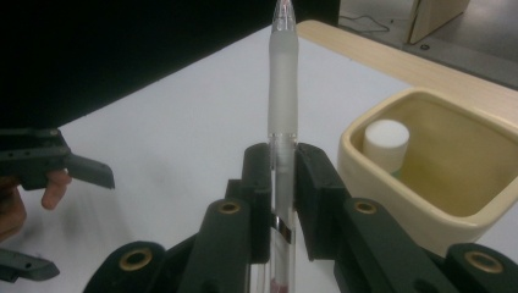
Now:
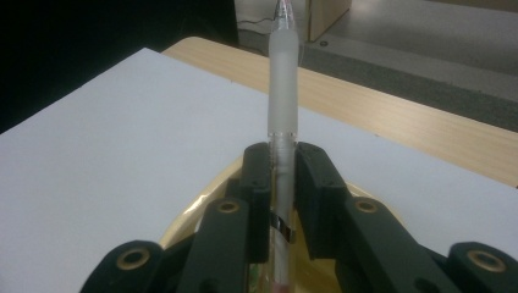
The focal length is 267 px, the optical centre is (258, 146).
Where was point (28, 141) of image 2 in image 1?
[185, 84]
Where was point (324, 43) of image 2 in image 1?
[425, 47]
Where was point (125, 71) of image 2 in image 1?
[256, 42]
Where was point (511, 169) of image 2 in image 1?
out of view
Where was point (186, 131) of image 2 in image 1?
[309, 94]
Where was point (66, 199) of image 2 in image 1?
[215, 128]
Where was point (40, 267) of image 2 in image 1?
[201, 168]
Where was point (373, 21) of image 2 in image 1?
[492, 27]
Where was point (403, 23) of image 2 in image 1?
out of view
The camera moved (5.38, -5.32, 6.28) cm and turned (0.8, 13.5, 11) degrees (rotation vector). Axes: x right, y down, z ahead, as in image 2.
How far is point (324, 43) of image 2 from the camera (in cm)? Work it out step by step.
Same point in image 1: (425, 47)
Lens distortion: small
Without the rotation = (425, 47) rotated by (-0.8, -13.5, -11) degrees = (329, 39)
Shift in x = 329 − 324 = 5 px, too small to triangulate
Depth by eye ≈ 172.5 cm
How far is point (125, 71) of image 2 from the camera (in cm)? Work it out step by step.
Same point in image 1: (256, 42)
Lens distortion: small
Without the rotation = (256, 42) rotated by (-0.8, -13.5, -11) degrees = (172, 51)
Shift in x = 172 − 125 = 47 px
Pixels from centre = 172 − 258 = -86 px
Depth = (focal length × move right − pixels from centre × move ahead) / shift = (267 × 5.38 − (-86) × 6.28) / 47 = (1436.46 − (-540.08)) / 47 = 1976.54 / 47 = 42.1 cm
